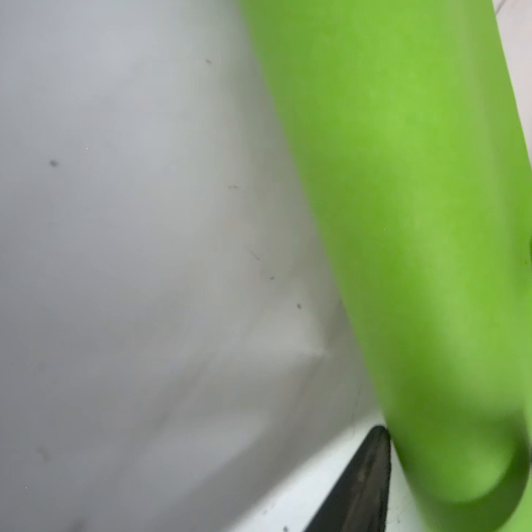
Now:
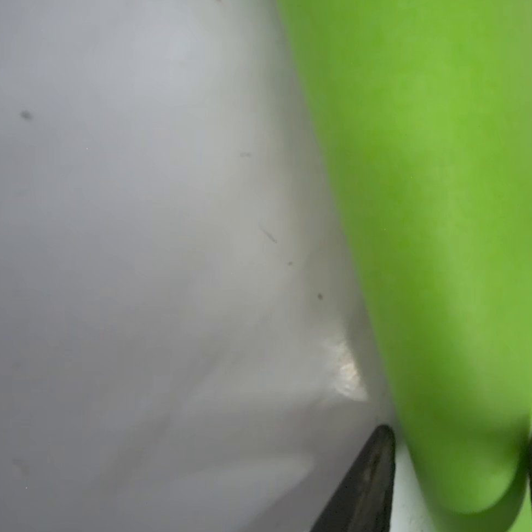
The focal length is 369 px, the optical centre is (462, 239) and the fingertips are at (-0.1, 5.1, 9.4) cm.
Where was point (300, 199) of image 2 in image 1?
[279, 223]
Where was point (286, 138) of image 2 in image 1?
[266, 173]
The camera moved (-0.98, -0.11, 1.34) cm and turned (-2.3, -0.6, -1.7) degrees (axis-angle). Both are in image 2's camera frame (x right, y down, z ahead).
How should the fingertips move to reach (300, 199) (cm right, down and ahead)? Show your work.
In image 1: (279, 223)
Lens distortion: small
Without the rotation = (279, 223) rotated by (2.3, 0.6, 1.7) degrees = (284, 203)
Parallax in x = 284 − 300 = -16 px
Pixels from centre = 284 − 462 = -178 px
Depth = (focal length × move right − pixels from centre × move ahead) / parallax = (369 × (-0.98) − (-178) × 1.34) / (-16) = (-361.62 − (-238.52)) / (-16) = -123.1 / (-16) = 7.7 cm
Right of the camera = (x − centre x) × depth / focal length = (300 − 462) × 7.7 / 369 = -3.4 cm
Down from the camera = (y − centre y) × depth / focal length = (199 − 239) × 7.7 / 369 = -0.8 cm
Offset = (right, down, depth) − fingertips = (-3.4, -0.8, 7.7) − (-0.1, 5.1, 9.4) = (-3.3, -5.9, -1.7) cm
Between the fingers? no
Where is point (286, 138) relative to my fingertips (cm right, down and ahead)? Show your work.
In image 1: (266, 173)
Lens distortion: small, but non-square pixels can throw off triangulation
Estimated depth ≈ 7.5 cm
Right of the camera ≈ -3.6 cm
Down from the camera ≈ -1.9 cm
Offset = (right, down, depth) − fingertips = (-3.6, -1.9, 7.5) − (-0.1, 5.1, 9.4) = (-3.5, -7.0, -1.9) cm
Between the fingers? no
